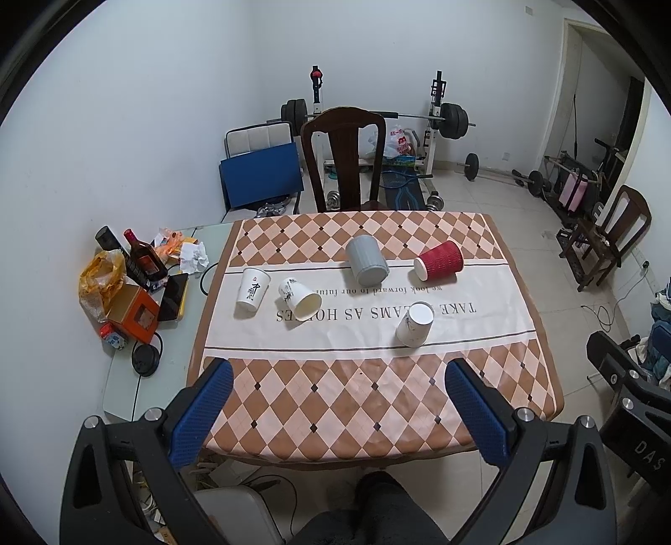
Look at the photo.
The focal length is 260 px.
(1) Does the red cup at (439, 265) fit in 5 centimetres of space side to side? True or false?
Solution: False.
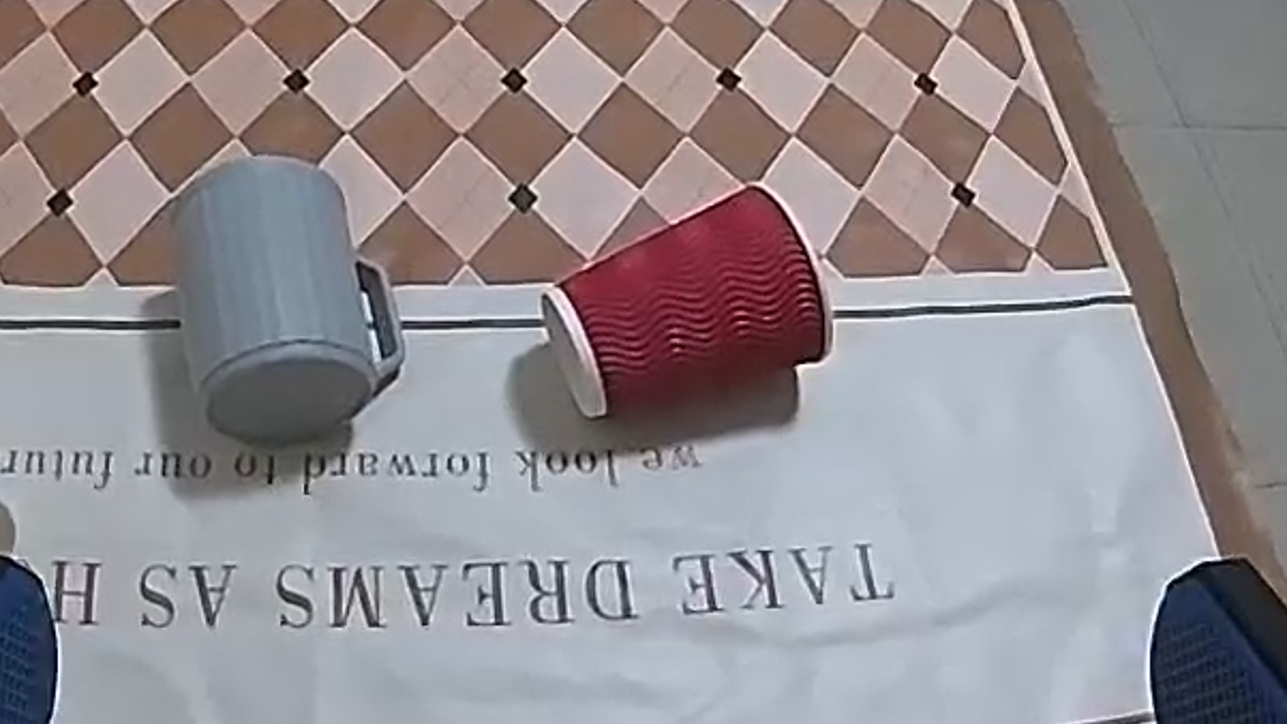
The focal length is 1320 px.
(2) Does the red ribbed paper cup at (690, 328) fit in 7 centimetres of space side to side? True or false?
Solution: False.
